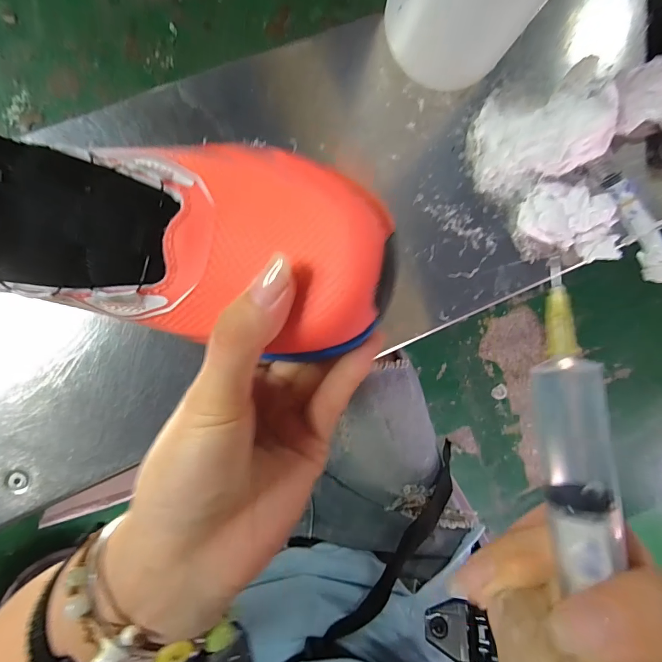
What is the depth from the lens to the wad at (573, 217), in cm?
28.5
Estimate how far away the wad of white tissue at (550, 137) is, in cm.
26.8
